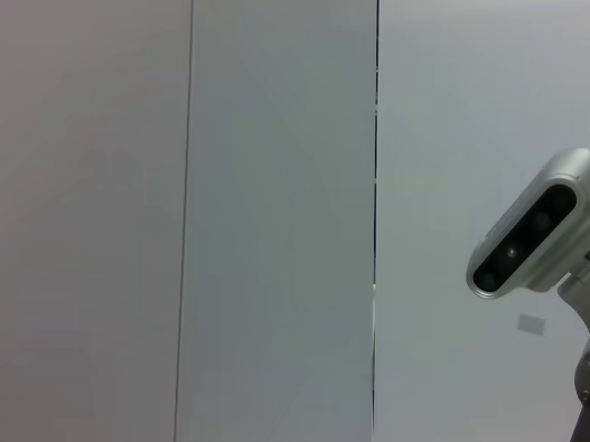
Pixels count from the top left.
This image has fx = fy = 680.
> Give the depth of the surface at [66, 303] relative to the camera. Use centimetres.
47.8 centimetres.
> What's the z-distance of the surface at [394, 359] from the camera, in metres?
0.899 metres.
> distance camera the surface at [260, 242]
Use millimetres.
690 millimetres.
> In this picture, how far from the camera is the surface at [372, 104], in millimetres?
925 millimetres.
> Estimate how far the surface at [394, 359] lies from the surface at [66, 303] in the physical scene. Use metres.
0.527 metres.
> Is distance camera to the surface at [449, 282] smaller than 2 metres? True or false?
True.
